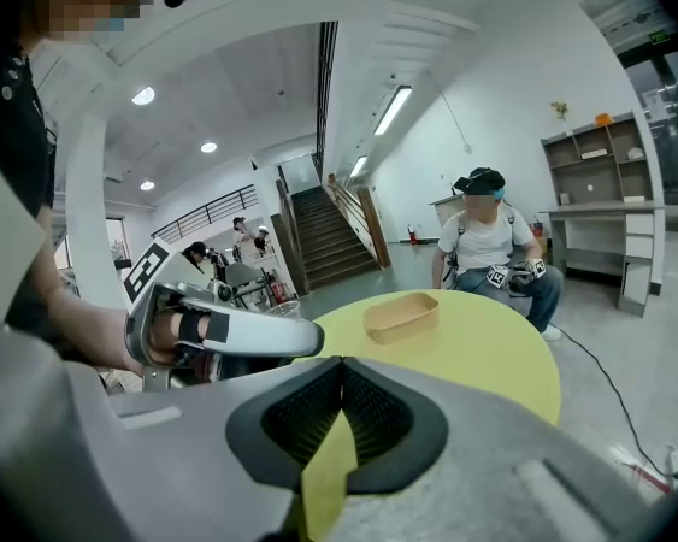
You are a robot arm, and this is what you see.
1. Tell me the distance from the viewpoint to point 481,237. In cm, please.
85.5 cm
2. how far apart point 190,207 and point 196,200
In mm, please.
358 mm
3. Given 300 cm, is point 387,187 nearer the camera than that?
no
